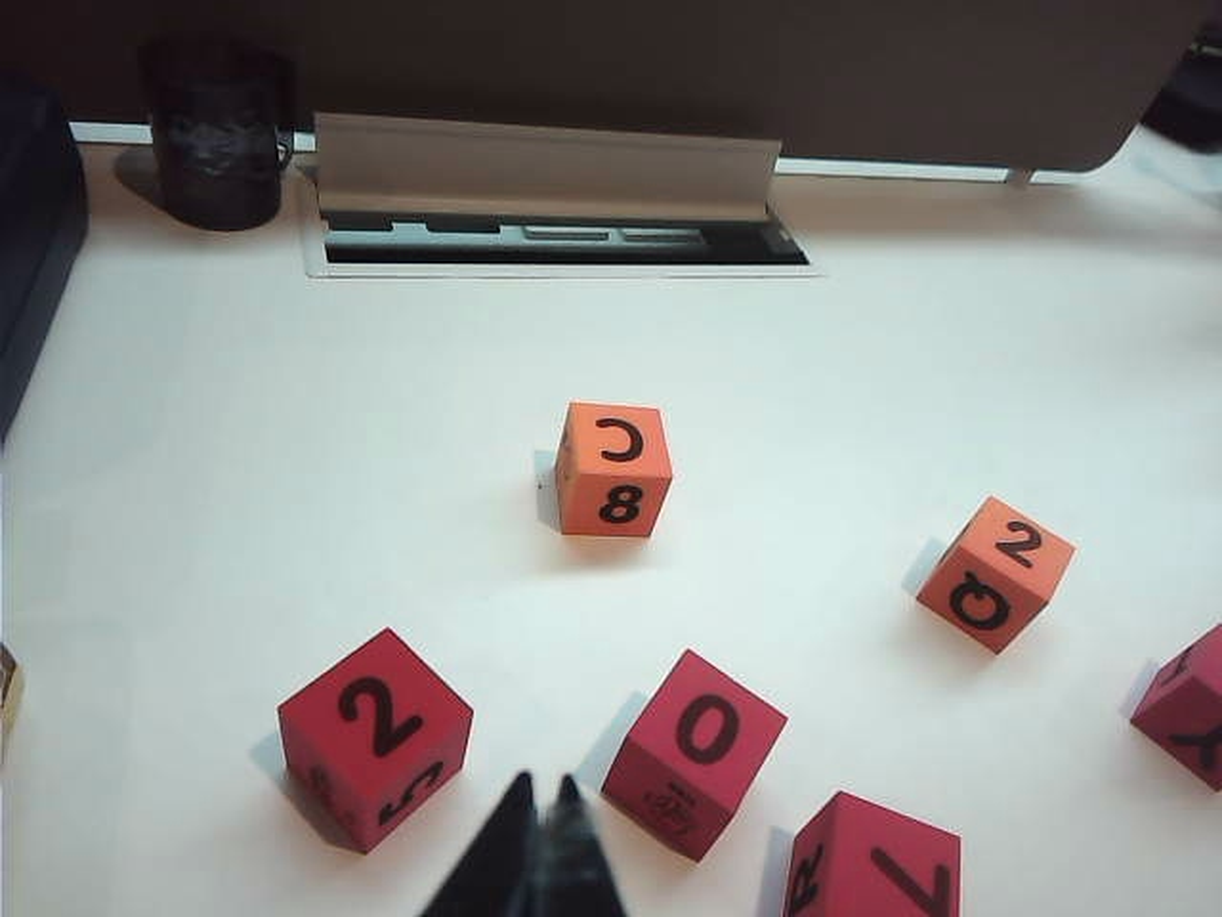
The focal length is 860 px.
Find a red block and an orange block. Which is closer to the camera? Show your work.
Red block: pixel (375, 730), depth ≈ 31.9 cm
Orange block: pixel (613, 463), depth ≈ 43.8 cm
Depths: 31.9 < 43.8
Answer: red block
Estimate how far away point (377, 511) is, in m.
0.449
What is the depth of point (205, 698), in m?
0.365
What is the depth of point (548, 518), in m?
0.471
